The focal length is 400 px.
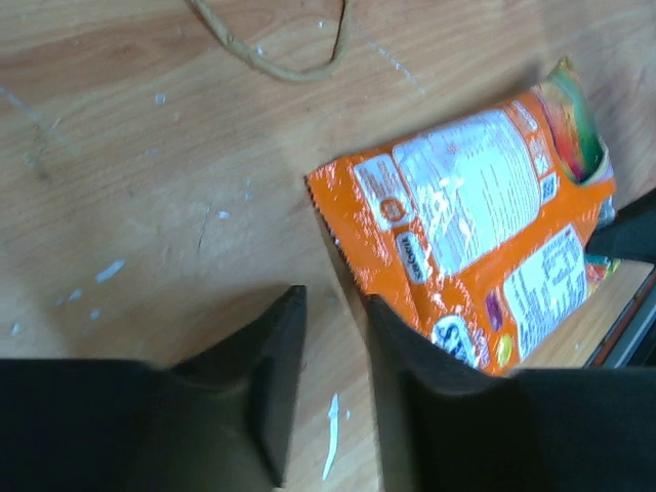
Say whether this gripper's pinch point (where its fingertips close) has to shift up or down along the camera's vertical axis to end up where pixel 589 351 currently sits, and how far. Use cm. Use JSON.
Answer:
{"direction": "down", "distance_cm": 5.6}

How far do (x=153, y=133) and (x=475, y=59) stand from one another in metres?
0.16

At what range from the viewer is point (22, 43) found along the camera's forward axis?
0.10 meters

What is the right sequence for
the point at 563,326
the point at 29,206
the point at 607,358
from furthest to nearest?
the point at 607,358 > the point at 563,326 > the point at 29,206

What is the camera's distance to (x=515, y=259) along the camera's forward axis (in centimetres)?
18.5

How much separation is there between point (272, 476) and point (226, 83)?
0.385 ft

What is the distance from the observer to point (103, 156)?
4.53 inches

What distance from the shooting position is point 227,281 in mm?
138

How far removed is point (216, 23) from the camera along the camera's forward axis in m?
0.13

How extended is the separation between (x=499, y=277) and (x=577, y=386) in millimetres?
157

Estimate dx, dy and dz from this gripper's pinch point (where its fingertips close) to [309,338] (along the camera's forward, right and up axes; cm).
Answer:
(0.8, -0.9, -1.6)

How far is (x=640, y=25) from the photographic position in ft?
1.01

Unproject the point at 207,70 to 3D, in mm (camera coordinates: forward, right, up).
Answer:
(130, -42, 59)

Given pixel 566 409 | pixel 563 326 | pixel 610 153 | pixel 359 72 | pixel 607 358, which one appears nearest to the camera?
pixel 566 409

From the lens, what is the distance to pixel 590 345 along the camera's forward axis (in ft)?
0.95

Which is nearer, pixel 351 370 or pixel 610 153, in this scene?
pixel 351 370

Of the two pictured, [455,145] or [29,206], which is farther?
[455,145]

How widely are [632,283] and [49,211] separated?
393 millimetres

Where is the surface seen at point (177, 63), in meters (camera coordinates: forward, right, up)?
(0.125, -0.049, 0.059)

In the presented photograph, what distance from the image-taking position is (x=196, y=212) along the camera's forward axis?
0.429ft

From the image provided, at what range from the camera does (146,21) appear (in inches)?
4.70

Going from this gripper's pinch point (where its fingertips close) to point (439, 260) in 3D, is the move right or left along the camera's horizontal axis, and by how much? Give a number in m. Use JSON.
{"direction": "right", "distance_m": 0.043}

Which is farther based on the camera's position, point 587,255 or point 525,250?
point 587,255

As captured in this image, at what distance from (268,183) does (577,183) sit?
15.9cm

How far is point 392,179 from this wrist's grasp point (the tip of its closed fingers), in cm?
5.2

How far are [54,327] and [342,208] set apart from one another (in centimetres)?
10.0

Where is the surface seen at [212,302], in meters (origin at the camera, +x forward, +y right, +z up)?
(0.135, -0.041, -0.018)
